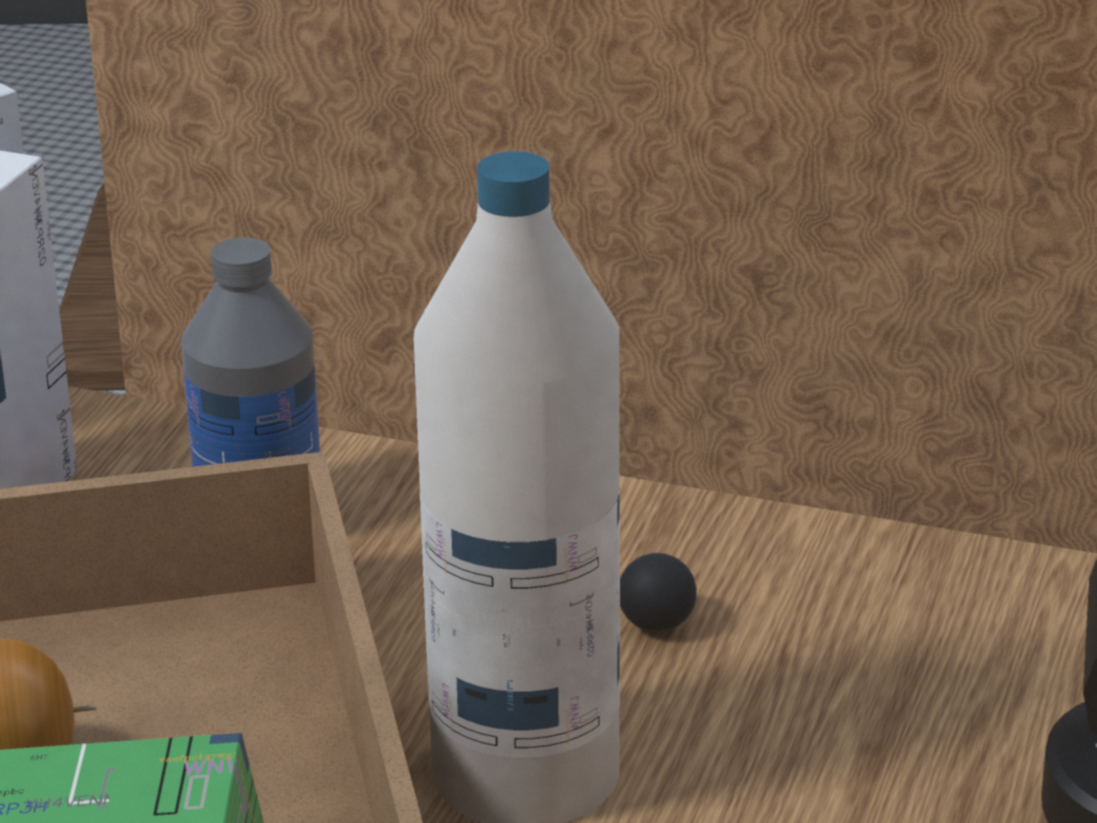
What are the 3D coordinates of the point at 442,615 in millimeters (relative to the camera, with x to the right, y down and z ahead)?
(-47, 90, 1247)

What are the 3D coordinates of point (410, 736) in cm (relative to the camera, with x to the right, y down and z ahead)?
(-6.6, 15.5, 134.7)

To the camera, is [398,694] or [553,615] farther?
[398,694]

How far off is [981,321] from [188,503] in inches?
21.54

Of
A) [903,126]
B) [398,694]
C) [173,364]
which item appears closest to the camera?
[398,694]

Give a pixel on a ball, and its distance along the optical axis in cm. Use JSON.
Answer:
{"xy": [657, 592], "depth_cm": 139.5}

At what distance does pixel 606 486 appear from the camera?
121.9cm

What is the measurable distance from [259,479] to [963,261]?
50.4 cm

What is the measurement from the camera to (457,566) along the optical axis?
1.225 metres

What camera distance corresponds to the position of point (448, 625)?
1.246 meters

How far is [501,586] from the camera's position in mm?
1220

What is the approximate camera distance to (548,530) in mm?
1207

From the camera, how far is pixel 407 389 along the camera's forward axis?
188.3 cm

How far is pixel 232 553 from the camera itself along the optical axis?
143.8cm

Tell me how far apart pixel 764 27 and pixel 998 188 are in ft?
0.552

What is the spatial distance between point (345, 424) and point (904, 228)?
1.399 ft

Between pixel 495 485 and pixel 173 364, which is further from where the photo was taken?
pixel 173 364

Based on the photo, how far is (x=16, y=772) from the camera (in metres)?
1.161
